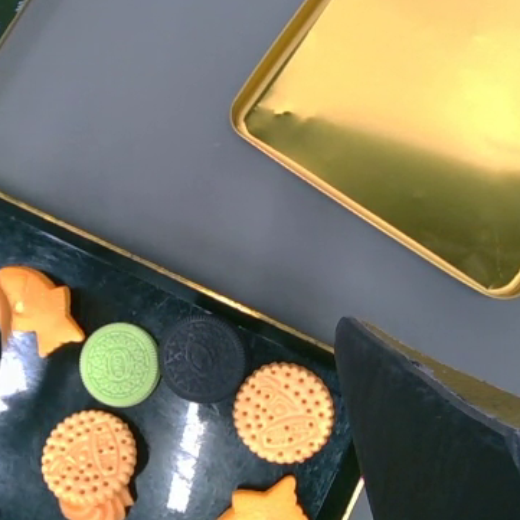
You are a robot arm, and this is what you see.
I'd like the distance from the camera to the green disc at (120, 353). 30.0 centimeters.
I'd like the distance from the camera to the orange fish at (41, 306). 30.8 centimeters.
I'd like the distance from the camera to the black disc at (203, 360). 28.6 centimeters.
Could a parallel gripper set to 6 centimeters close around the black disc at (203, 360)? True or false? True.
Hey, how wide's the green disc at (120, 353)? 4.2 centimeters.
